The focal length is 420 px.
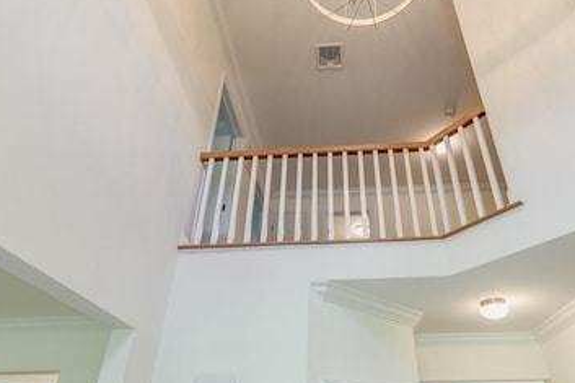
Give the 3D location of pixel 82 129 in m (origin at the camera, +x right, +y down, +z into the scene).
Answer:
(-0.98, -0.31, 2.13)

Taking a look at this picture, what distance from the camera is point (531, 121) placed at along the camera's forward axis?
267 cm

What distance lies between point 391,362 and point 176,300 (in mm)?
1621

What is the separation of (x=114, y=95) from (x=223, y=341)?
169 cm

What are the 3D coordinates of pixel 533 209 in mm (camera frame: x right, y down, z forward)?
(1492, 102, 2459)

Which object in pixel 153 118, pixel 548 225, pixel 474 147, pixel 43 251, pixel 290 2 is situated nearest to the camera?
pixel 43 251

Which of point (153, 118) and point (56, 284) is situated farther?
point (153, 118)

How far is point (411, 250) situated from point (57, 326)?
8.43 feet

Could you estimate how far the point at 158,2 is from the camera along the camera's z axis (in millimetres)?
3049

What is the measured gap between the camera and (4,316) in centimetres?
327

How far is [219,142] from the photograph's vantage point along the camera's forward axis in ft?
16.7

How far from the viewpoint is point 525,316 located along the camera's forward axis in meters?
3.47

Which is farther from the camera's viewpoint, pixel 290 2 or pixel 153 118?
pixel 290 2

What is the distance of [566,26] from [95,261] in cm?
322

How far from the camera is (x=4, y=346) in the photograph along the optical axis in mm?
3320

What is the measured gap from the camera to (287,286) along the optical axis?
9.92 feet

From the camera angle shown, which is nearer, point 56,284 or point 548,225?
point 56,284

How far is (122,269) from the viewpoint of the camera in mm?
2533

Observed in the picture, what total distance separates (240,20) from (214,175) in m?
1.66

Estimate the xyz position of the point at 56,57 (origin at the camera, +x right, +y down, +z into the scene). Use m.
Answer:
(-1.02, -0.61, 1.94)

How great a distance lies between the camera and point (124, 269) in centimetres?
255

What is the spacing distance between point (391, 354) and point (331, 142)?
3.47 m

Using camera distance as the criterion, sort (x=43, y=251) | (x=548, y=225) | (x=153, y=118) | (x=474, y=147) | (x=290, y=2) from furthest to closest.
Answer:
(x=474, y=147) → (x=290, y=2) → (x=153, y=118) → (x=548, y=225) → (x=43, y=251)
